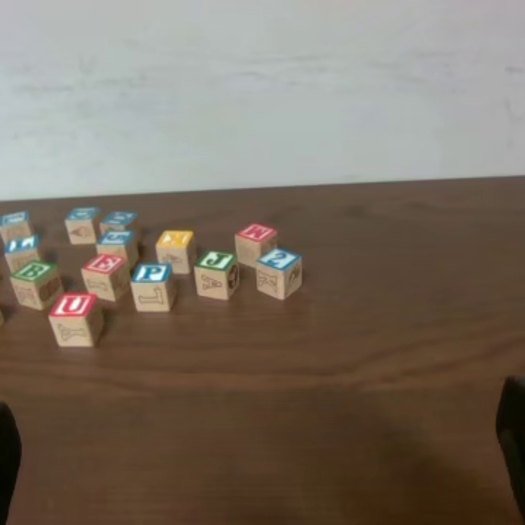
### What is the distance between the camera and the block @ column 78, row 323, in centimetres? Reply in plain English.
Along the camera's viewing axis, the block @ column 78, row 323 is 36.1 cm out.

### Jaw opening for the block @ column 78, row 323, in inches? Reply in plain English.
Side to side, the width of the block @ column 78, row 323 is about 1.5 in.

